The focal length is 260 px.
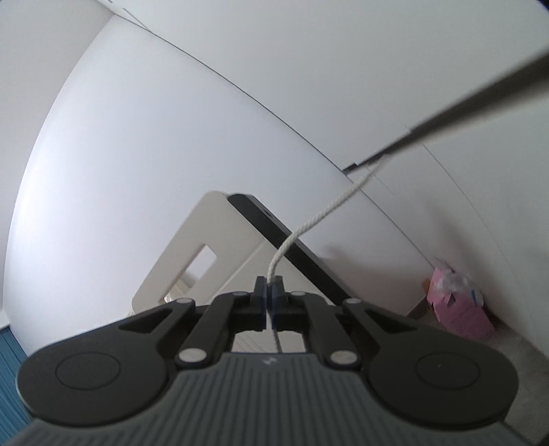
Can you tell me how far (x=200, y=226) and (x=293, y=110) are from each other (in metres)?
0.513

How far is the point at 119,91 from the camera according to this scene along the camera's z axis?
1.112 m

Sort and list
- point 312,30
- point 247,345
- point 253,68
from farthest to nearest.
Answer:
point 253,68 → point 247,345 → point 312,30

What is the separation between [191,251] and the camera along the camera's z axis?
380 millimetres

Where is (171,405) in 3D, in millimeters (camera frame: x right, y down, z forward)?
(-20, 38, 40)

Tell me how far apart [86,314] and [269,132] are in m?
1.643

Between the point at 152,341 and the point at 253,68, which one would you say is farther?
the point at 253,68

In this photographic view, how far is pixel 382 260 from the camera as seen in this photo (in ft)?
3.414

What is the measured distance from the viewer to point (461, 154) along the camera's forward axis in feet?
0.726

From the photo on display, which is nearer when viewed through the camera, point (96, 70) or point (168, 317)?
point (168, 317)

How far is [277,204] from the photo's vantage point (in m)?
1.070

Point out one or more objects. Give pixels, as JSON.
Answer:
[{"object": "shoelace", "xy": [314, 222]}]

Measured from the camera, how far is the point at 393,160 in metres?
0.439

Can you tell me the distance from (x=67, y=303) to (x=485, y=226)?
220.6 centimetres

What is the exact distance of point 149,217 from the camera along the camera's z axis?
118.0cm

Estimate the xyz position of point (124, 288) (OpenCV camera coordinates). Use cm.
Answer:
(-81.6, 37.6, 125.6)

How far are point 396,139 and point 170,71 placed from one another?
1174 millimetres

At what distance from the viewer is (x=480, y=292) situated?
0.529 metres
